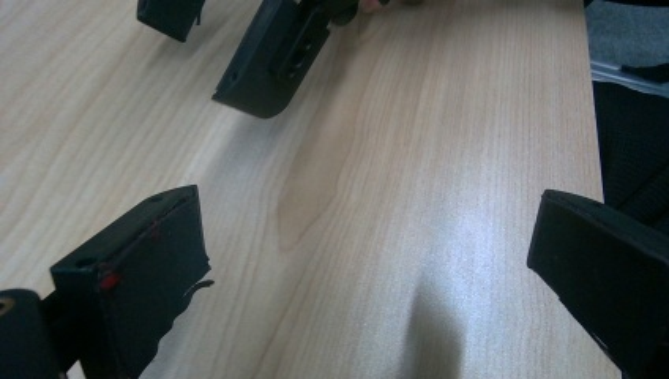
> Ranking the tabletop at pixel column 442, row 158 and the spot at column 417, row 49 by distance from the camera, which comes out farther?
the spot at column 417, row 49
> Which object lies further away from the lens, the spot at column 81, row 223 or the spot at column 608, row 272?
the spot at column 81, row 223
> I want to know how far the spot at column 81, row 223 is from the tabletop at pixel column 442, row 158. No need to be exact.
158 millimetres
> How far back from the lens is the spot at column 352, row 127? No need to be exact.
168 millimetres
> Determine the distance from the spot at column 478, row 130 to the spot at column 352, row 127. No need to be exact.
63 millimetres
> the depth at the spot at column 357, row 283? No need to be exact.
131 millimetres
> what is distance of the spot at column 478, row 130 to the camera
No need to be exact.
169 millimetres
